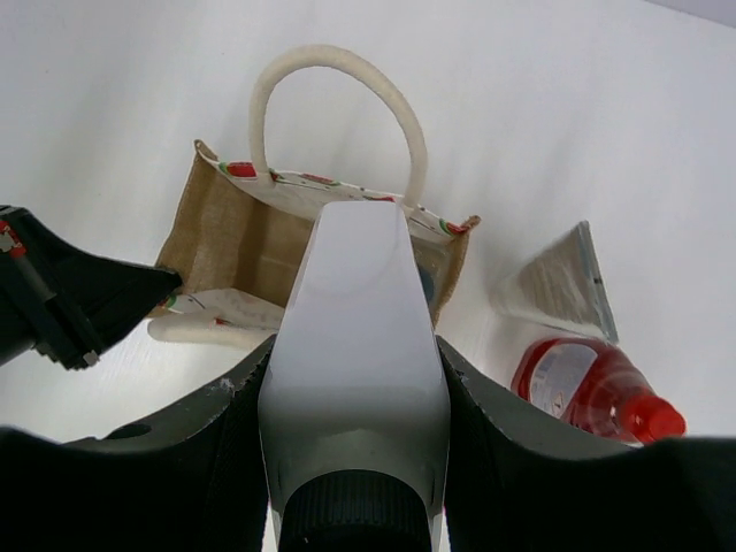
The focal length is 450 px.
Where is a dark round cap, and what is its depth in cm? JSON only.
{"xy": [357, 511], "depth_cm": 8.6}
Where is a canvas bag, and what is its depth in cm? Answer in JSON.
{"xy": [236, 244], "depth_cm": 41.1}
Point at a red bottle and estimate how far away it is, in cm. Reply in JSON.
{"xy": [581, 380], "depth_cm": 32.9}
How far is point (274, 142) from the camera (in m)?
0.485
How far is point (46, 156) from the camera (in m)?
0.493
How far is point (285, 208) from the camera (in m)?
0.426
